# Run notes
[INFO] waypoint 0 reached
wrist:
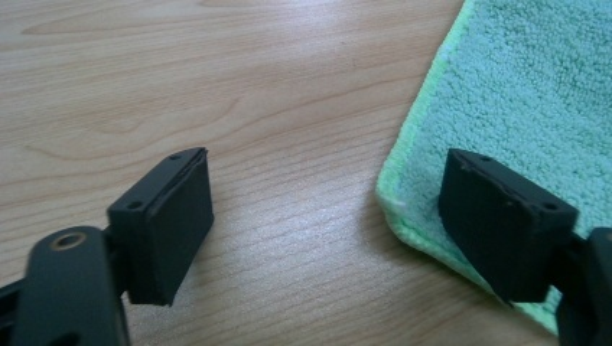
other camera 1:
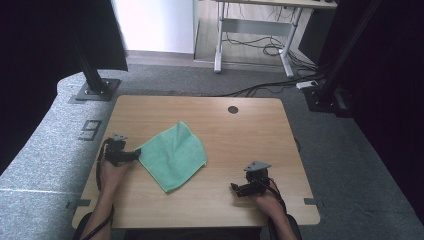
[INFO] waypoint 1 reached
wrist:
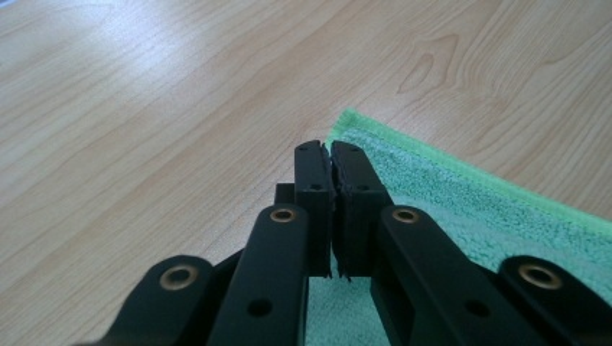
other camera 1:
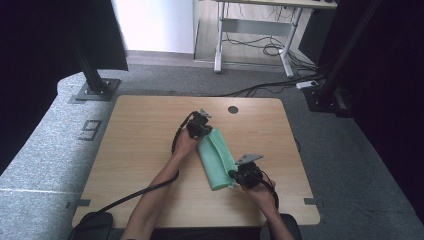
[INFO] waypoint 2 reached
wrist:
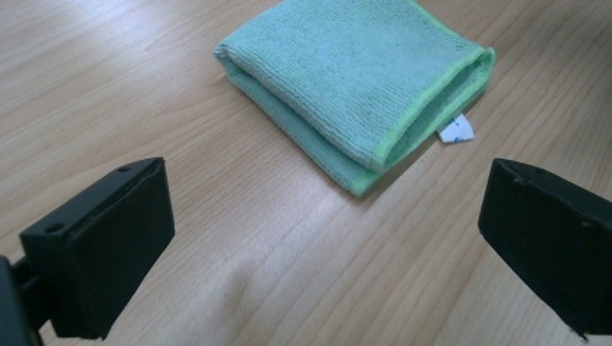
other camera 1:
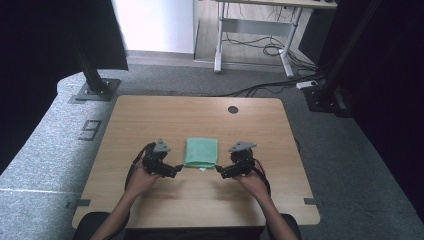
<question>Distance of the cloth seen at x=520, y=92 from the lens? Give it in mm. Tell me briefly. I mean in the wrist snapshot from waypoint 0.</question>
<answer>119 mm.</answer>
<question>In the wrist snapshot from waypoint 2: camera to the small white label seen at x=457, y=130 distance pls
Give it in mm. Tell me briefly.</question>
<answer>178 mm from the camera.</answer>
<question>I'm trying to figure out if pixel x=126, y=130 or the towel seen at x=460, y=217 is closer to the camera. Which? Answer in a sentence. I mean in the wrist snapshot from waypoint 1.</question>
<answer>The towel seen at x=460, y=217 is closest.</answer>
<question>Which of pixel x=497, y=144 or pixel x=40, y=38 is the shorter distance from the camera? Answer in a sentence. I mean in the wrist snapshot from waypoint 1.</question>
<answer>Pixel x=497, y=144 sits closer.</answer>
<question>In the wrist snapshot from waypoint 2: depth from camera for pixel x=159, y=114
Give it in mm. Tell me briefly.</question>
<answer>Maybe 185 mm.</answer>
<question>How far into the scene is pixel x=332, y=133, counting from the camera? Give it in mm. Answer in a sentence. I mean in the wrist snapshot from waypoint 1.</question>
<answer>Pixel x=332, y=133 sits about 155 mm away.</answer>
